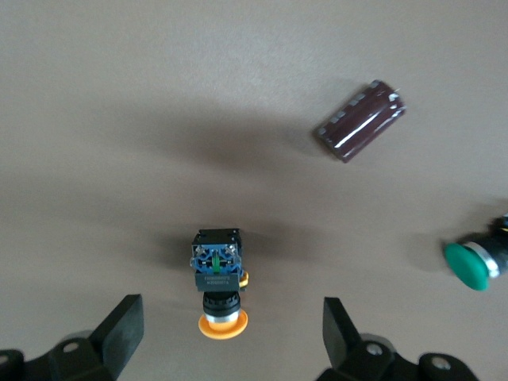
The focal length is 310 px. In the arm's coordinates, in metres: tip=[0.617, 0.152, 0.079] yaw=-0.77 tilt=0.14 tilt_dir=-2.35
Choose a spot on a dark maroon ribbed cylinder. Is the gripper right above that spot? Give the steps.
Dark maroon ribbed cylinder: at (358, 121)
Where the gripper would land: (240, 254)
Error right in the image ≈ 0.078 m
Error up in the image ≈ 0.092 m
Image right, in the arm's axes = (cos(yaw), sin(yaw)) = (cos(-0.77), sin(-0.77)) = (0.718, -0.696)
Image up, in the arm's axes = (-sin(yaw), cos(yaw)) = (0.696, 0.718)
Move = error right × image right + error up × image up = 0.078 × (0.718, -0.696) + 0.092 × (0.696, 0.718) = (0.120, 0.012) m
Target = tip + move = (0.617, 0.152) + (0.120, 0.012) = (0.737, 0.164) m
Length of the move = √(0.120² + 0.012²) = 0.121 m
Lined up (within 0.02 m)? 0.121 ≥ 0.02, so no
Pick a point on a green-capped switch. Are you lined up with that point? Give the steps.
Green-capped switch: at (475, 265)
Where the gripper would land: (240, 254)
Error right in the image ≈ 0.172 m
Error up in the image ≈ -0.011 m
Image right, in the arm's axes = (cos(yaw), sin(yaw)) = (cos(-0.77), sin(-0.77)) = (0.718, -0.696)
Image up, in the arm's axes = (-sin(yaw), cos(yaw)) = (0.696, 0.718)
Move = error right × image right + error up × image up = 0.172 × (0.718, -0.696) + (-0.011) × (0.696, 0.718) = (0.116, -0.128) m
Target = tip + move = (0.617, 0.152) + (0.116, -0.128) = (0.733, 0.024) m
Length of the move = √(0.116² + (-0.128)²) = 0.173 m
Lined up (within 0.02 m)? 0.173 ≥ 0.02, so no
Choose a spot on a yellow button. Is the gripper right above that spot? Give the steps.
Yellow button: at (220, 286)
Where the gripper would land: (240, 254)
Error right in the image ≈ -0.015 m
Error up in the image ≈ -0.023 m
Image right, in the arm's axes = (cos(yaw), sin(yaw)) = (cos(-0.77), sin(-0.77)) = (0.718, -0.696)
Image up, in the arm's axes = (-sin(yaw), cos(yaw)) = (0.696, 0.718)
Move = error right × image right + error up × image up = -0.015 × (0.718, -0.696) + (-0.023) × (0.696, 0.718) = (-0.027, -0.006) m
Target = tip + move = (0.617, 0.152) + (-0.027, -0.006) = (0.590, 0.146) m
Length of the move = √((-0.027)² + (-0.006)²) = 0.028 m
Lined up (within 0.02 m)? 0.028 ≥ 0.02, so no
